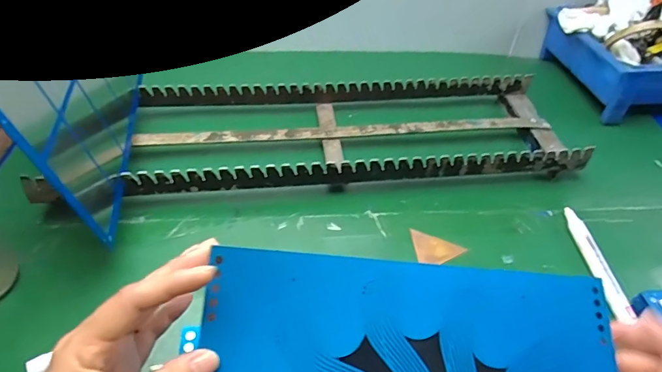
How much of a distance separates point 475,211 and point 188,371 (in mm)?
335

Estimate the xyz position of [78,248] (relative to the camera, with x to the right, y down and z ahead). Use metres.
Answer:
(-0.244, 0.061, 0.434)

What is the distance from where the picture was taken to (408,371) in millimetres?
269

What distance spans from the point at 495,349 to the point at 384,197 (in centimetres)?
22.7

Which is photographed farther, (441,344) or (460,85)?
(460,85)

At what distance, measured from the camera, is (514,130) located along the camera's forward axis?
0.572 metres

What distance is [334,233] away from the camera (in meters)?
0.442

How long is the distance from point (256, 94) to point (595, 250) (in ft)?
1.348

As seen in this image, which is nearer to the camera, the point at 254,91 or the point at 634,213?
the point at 634,213

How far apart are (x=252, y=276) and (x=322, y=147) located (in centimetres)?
27.3

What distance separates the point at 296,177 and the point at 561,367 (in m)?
0.278

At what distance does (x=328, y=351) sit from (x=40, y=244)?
1.062ft

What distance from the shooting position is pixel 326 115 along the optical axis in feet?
1.859

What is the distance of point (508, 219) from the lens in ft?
1.537

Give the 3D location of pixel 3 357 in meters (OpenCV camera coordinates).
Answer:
(-0.256, 0.134, 0.352)

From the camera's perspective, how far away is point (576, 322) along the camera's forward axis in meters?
0.290

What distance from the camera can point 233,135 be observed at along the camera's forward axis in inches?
20.60

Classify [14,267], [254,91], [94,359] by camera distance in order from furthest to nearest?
[254,91]
[14,267]
[94,359]

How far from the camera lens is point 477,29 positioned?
72.4cm

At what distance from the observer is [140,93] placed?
21.58 inches

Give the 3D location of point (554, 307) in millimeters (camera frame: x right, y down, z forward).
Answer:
(145, 78, 291)

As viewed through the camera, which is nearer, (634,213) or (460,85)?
(634,213)

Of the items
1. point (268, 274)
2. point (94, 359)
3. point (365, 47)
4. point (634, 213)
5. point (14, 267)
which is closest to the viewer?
point (94, 359)
